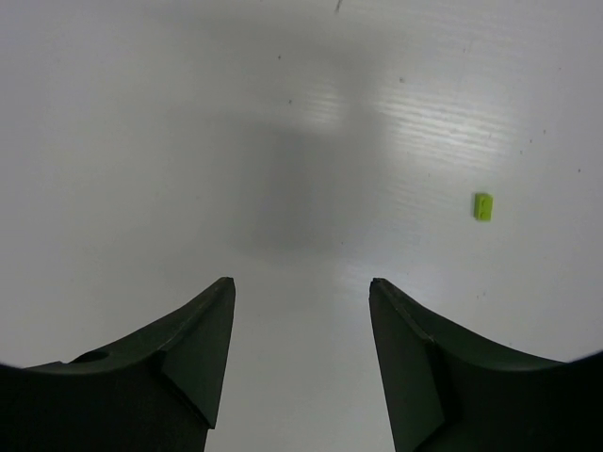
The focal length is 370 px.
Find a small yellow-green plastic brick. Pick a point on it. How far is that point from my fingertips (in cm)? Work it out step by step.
Where the fingertips would meet: at (301, 284), depth: about 14.9 cm
Small yellow-green plastic brick: at (484, 200), depth: about 23.6 cm
Forward = object depth - fingertip depth = 23.6 - 14.9 = 8.7 cm
Right of the fingertips: about 11.6 cm
Down from the fingertips: about -4.1 cm
Distance = sqrt(forward^2 + right^2 + down^2) = sqrt(8.7^2 + 11.6^2 + (-4.1)^2) = 15.1 cm
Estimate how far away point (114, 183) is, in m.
0.266
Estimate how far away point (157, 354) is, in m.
0.074
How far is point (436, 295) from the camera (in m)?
0.267
